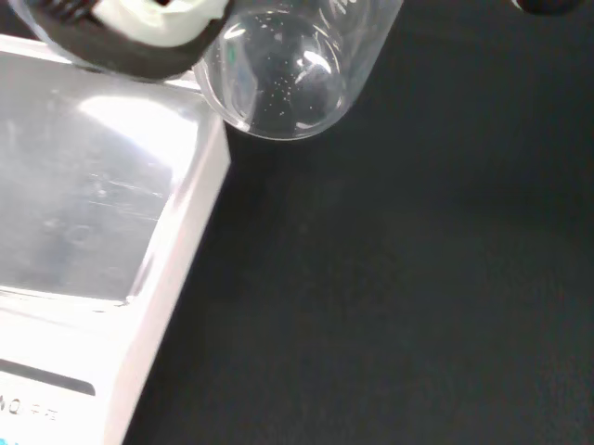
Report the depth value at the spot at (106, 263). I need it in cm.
28.5
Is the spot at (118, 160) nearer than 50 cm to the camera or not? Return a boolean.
true
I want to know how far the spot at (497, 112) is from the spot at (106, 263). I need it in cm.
31.1
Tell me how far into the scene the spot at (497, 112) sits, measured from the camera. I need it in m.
0.439
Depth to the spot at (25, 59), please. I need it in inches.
13.9
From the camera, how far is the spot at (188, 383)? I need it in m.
0.333
